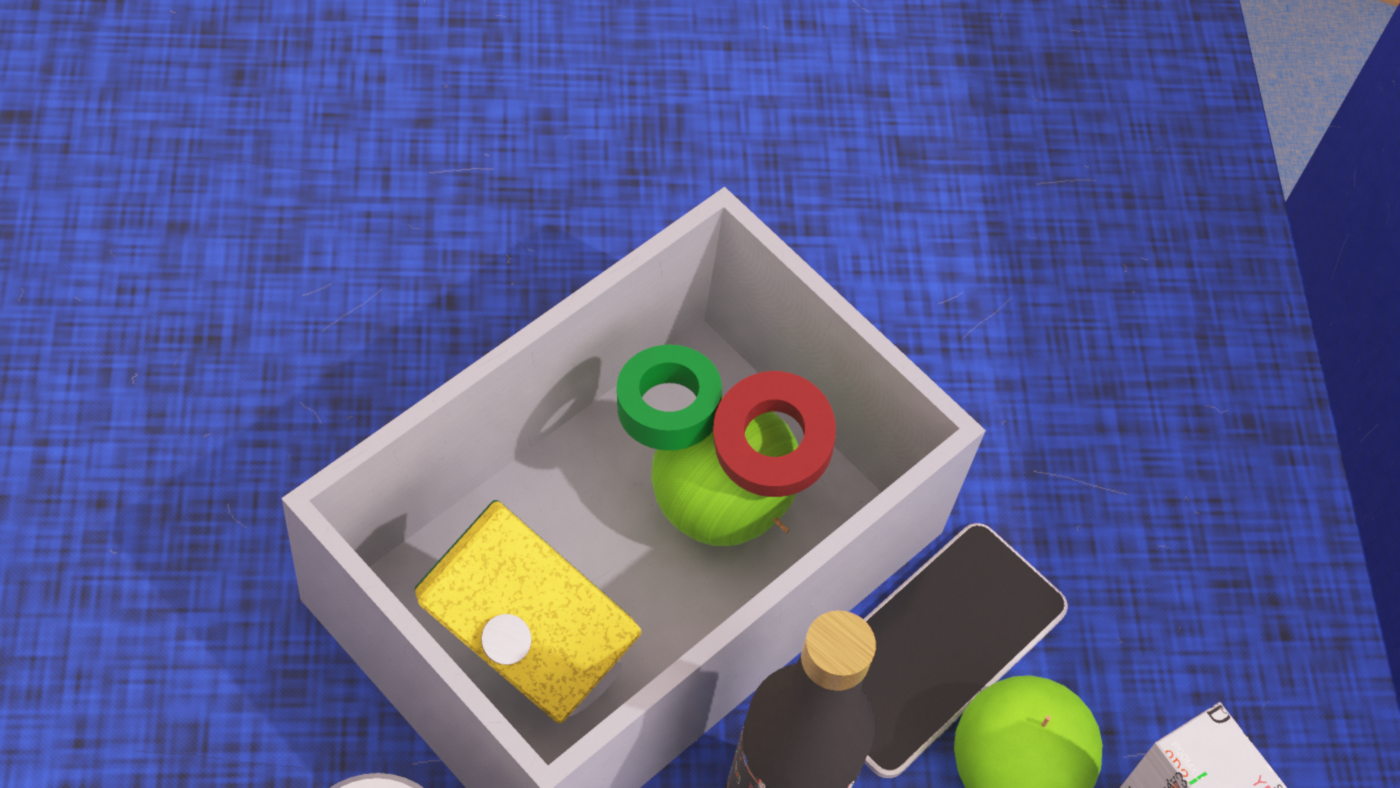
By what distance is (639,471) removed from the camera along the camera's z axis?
1.173 meters

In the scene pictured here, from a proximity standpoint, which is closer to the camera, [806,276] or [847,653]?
[847,653]

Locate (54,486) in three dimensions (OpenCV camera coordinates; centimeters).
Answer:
(-35.7, 5.1, 113.9)

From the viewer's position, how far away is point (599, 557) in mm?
1144

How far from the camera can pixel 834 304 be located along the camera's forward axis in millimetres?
1102

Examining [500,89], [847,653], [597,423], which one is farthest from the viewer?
[500,89]

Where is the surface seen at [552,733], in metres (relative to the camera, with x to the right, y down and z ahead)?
(-0.078, 0.180, 1.089)

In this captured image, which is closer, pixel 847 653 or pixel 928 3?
pixel 847 653

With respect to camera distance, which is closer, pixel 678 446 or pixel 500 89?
pixel 678 446

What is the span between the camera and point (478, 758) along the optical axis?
1.013m

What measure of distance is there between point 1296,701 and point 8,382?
745 mm

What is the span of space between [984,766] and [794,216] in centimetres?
38.7

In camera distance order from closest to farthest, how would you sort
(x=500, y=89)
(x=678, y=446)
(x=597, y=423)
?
1. (x=678, y=446)
2. (x=597, y=423)
3. (x=500, y=89)

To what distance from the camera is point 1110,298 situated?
126.6cm

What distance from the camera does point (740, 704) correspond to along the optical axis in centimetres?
111.0

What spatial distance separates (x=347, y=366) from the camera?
1.194 meters

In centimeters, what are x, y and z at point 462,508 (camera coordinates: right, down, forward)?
(-13.3, 6.4, 115.1)

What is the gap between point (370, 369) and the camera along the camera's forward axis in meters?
1.194

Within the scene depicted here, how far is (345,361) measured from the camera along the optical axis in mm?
1196

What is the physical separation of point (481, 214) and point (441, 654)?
0.361 m

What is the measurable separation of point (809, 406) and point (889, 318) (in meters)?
0.183

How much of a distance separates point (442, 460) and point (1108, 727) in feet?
1.278

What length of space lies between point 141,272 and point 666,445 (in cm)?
35.1
